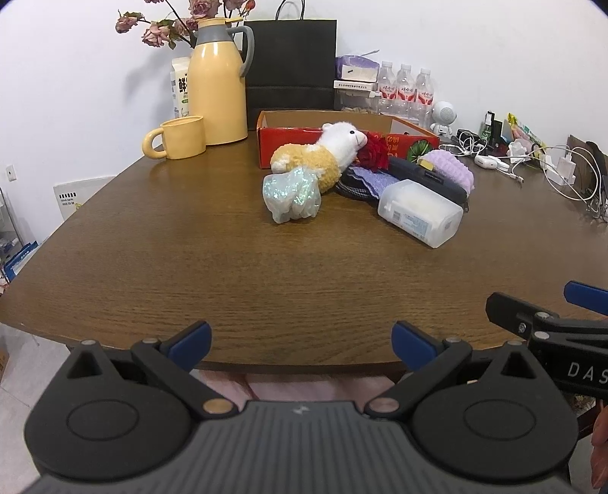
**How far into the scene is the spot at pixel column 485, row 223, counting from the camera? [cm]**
The spot at pixel column 485, row 223 sits about 34 cm away.

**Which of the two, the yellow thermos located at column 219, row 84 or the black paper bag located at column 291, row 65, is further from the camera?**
the black paper bag

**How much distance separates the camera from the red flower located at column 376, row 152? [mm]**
It's 401 mm away.

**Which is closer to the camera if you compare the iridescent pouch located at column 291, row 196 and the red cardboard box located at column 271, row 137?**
The closer one is the iridescent pouch.

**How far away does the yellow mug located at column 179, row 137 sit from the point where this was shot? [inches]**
Depth: 20 in.

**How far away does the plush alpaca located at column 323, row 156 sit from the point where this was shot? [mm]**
The plush alpaca located at column 323, row 156 sits about 340 mm away.

